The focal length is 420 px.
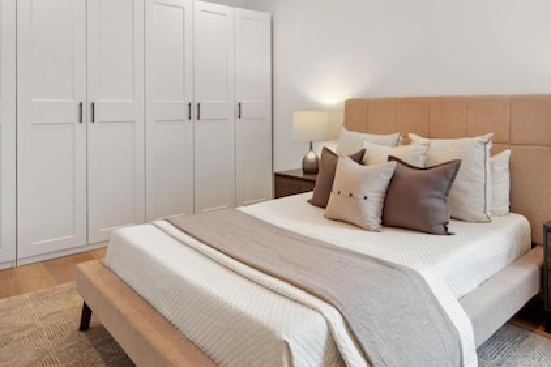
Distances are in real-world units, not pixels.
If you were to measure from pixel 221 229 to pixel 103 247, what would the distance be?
6.69 ft

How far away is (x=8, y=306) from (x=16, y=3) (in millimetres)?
2168

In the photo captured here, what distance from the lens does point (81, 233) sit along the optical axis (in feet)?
12.3

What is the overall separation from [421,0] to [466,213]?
1737mm

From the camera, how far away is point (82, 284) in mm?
2298

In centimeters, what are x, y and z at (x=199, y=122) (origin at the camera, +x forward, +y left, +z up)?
(425, 76, 63)

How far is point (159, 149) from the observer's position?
405cm

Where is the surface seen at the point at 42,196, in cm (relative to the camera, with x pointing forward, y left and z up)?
(351, 184, -9)

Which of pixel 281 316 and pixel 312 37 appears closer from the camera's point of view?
pixel 281 316

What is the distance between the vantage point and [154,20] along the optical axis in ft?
12.6

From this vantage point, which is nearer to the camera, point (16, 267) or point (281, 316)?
point (281, 316)

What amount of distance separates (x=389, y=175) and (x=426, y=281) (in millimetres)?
785

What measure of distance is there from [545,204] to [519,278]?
659mm

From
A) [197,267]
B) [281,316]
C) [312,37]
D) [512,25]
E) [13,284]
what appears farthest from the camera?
[312,37]

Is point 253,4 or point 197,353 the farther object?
point 253,4

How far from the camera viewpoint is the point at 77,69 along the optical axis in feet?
11.5

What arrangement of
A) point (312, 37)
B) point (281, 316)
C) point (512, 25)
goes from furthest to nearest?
point (312, 37) > point (512, 25) > point (281, 316)

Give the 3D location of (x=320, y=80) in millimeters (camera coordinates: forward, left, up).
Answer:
(4073, -454, 1031)

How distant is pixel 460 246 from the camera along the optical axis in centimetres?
198

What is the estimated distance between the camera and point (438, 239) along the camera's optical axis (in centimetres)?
207

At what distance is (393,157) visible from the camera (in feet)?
8.26

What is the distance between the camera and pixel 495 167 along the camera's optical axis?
249 centimetres

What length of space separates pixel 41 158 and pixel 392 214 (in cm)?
278
